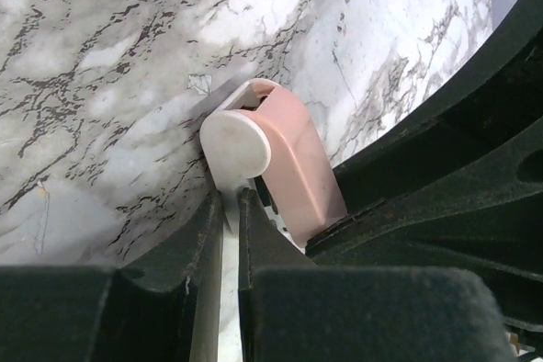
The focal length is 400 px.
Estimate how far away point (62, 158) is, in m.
0.111
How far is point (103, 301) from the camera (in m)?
0.032
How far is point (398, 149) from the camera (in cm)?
14.0
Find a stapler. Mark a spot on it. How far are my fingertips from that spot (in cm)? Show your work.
Where the fingertips would meet: pixel (232, 199), depth: about 14.9 cm
Stapler: pixel (288, 164), depth: about 12.9 cm
Forward = object depth - fingertip depth = 12.9 - 14.9 = -2.0 cm
Right of the fingertips: about 1.9 cm
Down from the fingertips: about -1.4 cm
Distance = sqrt(forward^2 + right^2 + down^2) = sqrt((-2.0)^2 + 1.9^2 + (-1.4)^2) = 3.1 cm
